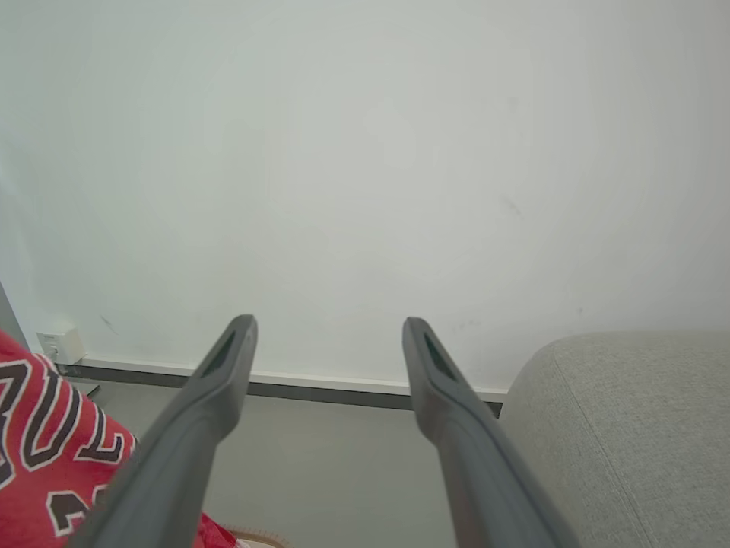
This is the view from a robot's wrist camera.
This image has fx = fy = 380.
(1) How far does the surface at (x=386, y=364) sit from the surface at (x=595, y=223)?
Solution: ~44.1 centimeters
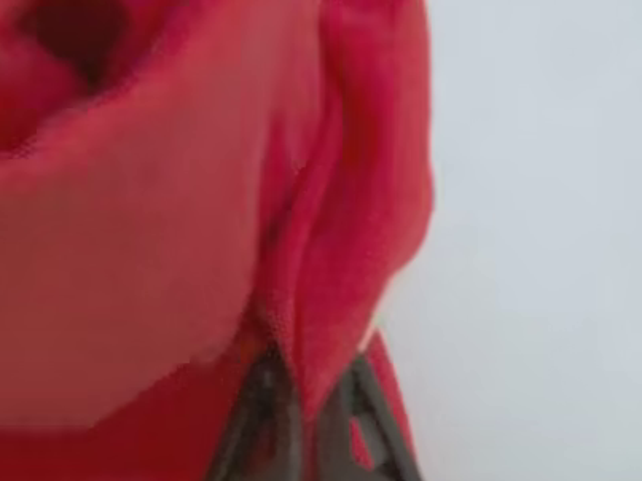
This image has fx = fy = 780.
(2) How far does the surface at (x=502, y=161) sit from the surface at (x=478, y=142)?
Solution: ~0.6 centimeters
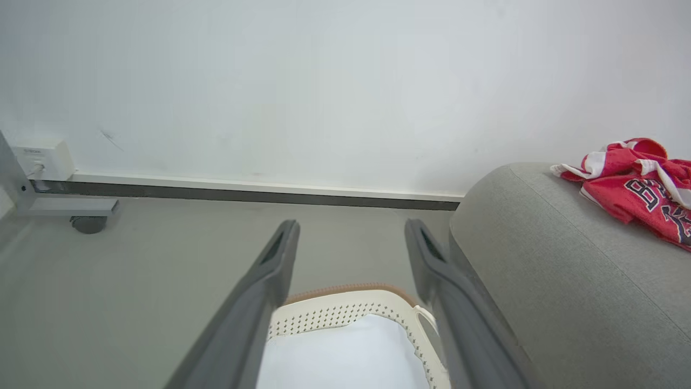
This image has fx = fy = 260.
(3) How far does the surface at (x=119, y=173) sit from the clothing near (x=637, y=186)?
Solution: ~110.8 centimeters
